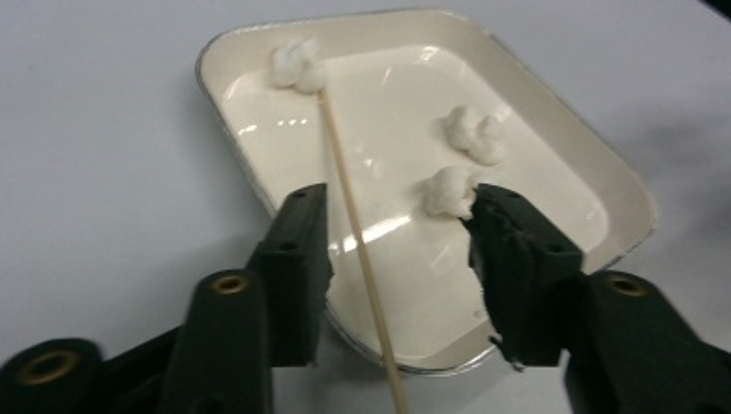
Query: Range to the thin wooden skewer near x=351, y=205 in centimetres?
Result: approximately 14.9 centimetres
Query: What's the distance to the white fluffy marshmallow near x=295, y=66 from the camera position in centimetres?
Result: approximately 17.2 centimetres
Query: Where along the depth axis is pixel x=343, y=55, counting from the camera in centimetres?
Result: approximately 19.8 centimetres
Query: dist the thin wooden skewer near x=351, y=205 to the white fluffy marshmallow near x=295, y=66 in centimetres?
Result: approximately 6.8 centimetres
Query: How far away from the viewer does pixel x=293, y=398 sit in centimetres?
Result: approximately 11.0 centimetres
Query: the depth at pixel x=360, y=321 in centimetres?
Result: approximately 12.6 centimetres
